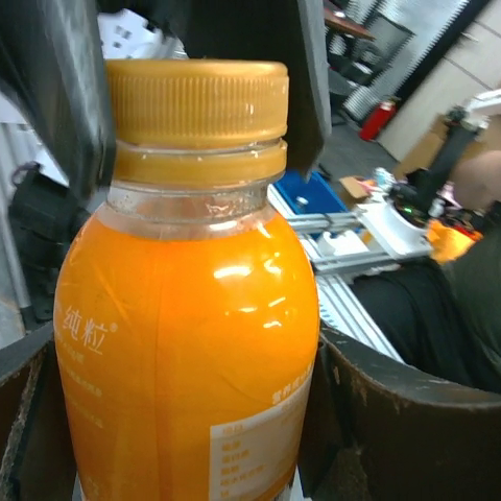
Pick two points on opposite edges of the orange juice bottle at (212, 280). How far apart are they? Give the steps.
Actual size ≈ 5.6 cm
Edges: (58, 280), (313, 280)
Size in pixels = 313 - 58 = 255 px
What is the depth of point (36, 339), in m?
0.100
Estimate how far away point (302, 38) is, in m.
0.087
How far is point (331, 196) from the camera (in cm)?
176.3
